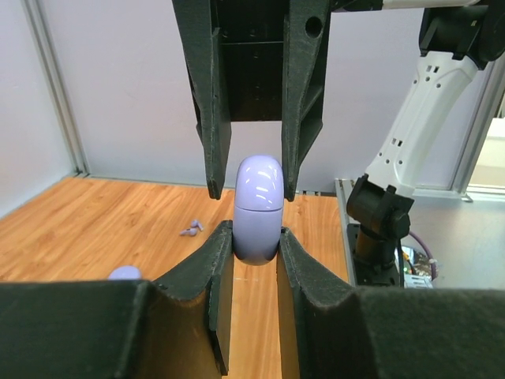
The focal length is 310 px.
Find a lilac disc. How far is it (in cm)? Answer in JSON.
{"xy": [123, 270], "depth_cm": 48.3}
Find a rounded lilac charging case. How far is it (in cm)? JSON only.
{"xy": [260, 181], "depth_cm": 12.1}
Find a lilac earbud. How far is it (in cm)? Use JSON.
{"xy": [188, 232], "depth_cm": 59.9}
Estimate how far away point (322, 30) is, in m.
0.14
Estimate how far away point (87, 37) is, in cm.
72.7
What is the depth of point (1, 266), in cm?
51.8
